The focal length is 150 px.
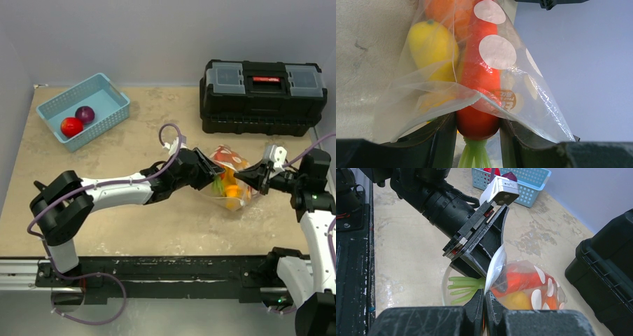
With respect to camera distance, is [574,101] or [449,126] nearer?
[449,126]

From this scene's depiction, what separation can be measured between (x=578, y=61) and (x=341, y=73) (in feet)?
1.855

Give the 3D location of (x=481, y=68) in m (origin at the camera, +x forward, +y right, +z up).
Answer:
(0.130, -0.004, 0.014)

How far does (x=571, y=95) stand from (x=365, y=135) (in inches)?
21.57

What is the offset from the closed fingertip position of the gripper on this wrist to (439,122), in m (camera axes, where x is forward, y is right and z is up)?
(-0.050, -0.023, 0.000)

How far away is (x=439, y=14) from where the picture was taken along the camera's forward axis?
0.190 meters

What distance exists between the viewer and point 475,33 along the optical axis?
14.4 cm

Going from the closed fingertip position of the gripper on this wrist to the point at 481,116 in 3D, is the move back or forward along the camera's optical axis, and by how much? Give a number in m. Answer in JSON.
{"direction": "back", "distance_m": 0.029}

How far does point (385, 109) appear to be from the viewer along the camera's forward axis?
0.656ft

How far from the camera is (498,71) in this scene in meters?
0.137

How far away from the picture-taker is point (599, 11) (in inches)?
17.80

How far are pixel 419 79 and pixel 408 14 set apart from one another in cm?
8.4

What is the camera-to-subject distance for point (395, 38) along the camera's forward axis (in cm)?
18.8

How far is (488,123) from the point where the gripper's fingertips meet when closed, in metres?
0.030

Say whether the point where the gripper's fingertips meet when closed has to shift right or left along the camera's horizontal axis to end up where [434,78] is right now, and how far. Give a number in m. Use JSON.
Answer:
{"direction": "left", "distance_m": 0.057}

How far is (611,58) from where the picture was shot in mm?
450

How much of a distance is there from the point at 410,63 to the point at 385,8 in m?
0.069

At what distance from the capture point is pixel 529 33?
0.552m

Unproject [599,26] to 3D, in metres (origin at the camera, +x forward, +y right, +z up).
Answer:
(0.456, 0.345, 0.178)

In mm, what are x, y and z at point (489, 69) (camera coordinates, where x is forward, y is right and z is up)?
(132, 3, 14)

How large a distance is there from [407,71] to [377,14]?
7.5cm

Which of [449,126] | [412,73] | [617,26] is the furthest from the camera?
[617,26]

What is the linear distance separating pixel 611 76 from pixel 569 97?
5.09 inches

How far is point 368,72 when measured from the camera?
6.72 inches

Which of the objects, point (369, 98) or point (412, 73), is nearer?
point (369, 98)

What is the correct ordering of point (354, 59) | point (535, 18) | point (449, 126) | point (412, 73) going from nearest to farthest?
point (449, 126) → point (354, 59) → point (412, 73) → point (535, 18)
